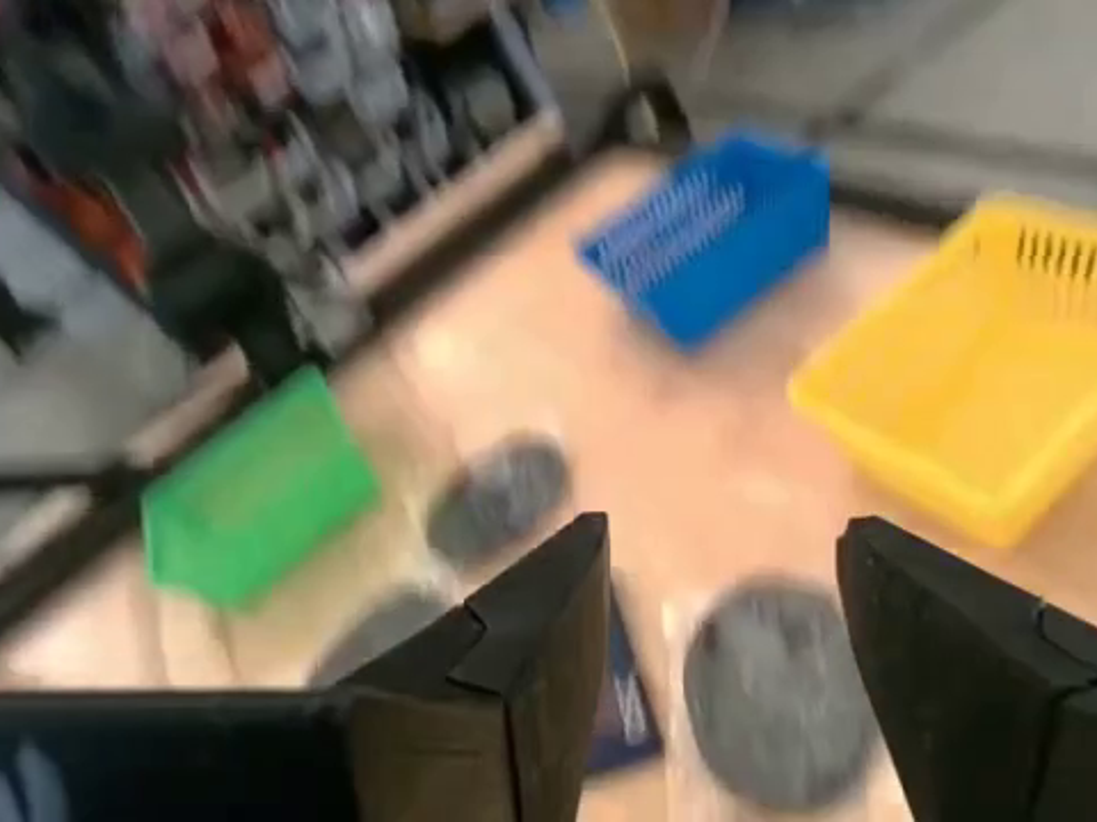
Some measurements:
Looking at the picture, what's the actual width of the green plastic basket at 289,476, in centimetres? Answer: 15.0 centimetres.
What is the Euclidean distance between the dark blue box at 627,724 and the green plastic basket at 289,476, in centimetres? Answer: 37.3 centimetres.
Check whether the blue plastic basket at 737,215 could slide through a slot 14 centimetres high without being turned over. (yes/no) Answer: Yes.
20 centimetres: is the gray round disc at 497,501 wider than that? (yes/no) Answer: No.
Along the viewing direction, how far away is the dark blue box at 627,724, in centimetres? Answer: 32.4 centimetres.
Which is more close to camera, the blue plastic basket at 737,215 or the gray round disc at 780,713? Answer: The gray round disc.
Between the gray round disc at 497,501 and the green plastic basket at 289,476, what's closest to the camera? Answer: The gray round disc.
